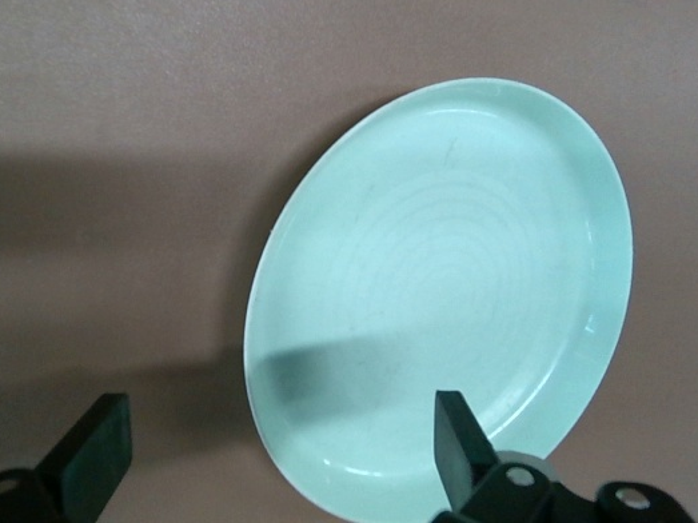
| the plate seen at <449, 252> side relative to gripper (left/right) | Right. |
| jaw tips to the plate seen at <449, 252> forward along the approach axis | 5.4cm. |
